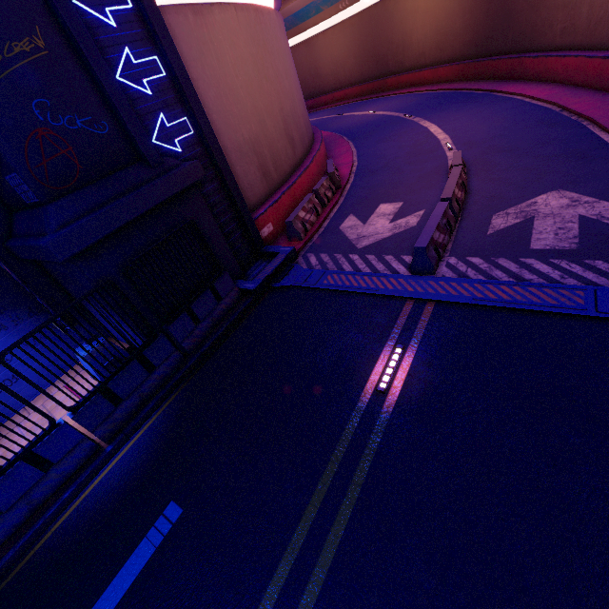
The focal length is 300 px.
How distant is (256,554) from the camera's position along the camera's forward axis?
14.7ft

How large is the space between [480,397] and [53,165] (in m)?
9.75

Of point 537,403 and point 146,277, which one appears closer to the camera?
point 537,403

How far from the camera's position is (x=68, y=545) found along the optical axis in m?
5.51

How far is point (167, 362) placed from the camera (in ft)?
25.9

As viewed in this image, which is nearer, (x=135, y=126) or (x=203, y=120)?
(x=135, y=126)

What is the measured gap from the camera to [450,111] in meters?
19.8

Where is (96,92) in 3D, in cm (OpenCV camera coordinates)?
(-485, -494, 711)

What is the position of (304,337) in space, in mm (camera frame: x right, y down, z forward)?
(-12, 837, 7762)

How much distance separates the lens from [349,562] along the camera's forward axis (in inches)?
160

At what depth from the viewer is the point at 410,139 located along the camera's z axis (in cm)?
1797

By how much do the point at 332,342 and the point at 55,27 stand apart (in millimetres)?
9004

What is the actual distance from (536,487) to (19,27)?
468 inches

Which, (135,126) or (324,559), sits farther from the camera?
(135,126)

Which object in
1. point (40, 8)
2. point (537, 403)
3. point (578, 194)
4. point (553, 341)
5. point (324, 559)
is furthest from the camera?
point (578, 194)

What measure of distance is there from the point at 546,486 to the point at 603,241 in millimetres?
6137

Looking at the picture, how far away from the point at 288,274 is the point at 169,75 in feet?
21.1

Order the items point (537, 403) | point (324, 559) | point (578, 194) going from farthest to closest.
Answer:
point (578, 194)
point (537, 403)
point (324, 559)

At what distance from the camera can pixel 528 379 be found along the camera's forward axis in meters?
5.17

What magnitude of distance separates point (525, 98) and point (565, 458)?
20.6 meters

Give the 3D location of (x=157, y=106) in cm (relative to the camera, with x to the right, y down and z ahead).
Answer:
(-395, -533, 819)

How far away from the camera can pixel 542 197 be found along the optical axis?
9.13 metres

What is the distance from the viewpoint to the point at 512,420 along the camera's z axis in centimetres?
477
